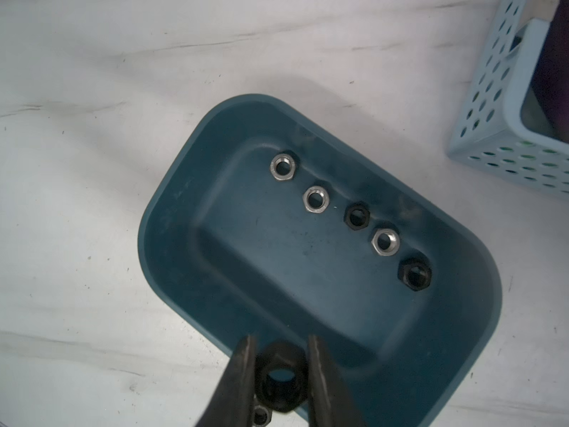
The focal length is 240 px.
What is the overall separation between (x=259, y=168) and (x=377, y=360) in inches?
8.09

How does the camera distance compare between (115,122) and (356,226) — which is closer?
(356,226)

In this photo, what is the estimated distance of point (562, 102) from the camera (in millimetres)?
174

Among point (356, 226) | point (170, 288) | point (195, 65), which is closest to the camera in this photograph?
point (170, 288)

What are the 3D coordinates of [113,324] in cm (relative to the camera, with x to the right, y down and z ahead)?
(-17.9, 10.8, 24.7)

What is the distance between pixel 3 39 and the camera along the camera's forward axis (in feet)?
0.86

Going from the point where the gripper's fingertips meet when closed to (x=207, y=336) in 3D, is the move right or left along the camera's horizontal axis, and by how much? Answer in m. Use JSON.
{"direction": "left", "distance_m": 0.056}

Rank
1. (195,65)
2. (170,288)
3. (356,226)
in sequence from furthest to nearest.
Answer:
(195,65) > (356,226) > (170,288)

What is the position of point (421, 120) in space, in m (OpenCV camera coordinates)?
(0.131, -0.082, 0.229)

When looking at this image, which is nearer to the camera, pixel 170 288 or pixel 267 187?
pixel 170 288

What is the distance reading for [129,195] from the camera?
0.25 m

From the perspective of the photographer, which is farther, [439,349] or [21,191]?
[21,191]

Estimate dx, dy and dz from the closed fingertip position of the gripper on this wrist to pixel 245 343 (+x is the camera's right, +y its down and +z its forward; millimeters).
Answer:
(-14, -6, -7)

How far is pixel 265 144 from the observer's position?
239 mm

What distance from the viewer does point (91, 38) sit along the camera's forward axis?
256 mm

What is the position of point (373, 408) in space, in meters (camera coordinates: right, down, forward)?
(0.073, 0.148, 0.195)

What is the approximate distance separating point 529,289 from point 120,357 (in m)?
0.40

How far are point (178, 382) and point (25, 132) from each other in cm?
30.2

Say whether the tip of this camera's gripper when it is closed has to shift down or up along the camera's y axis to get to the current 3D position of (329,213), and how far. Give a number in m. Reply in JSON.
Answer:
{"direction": "up", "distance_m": 0.051}

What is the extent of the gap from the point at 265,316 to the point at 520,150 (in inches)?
9.20

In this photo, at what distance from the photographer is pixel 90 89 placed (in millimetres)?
255

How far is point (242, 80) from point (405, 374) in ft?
0.97

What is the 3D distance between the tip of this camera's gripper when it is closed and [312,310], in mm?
143

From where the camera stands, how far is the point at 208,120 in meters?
0.18

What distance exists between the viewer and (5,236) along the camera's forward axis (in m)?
0.26

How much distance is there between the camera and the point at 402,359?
0.704ft

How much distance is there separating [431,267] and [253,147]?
200 mm
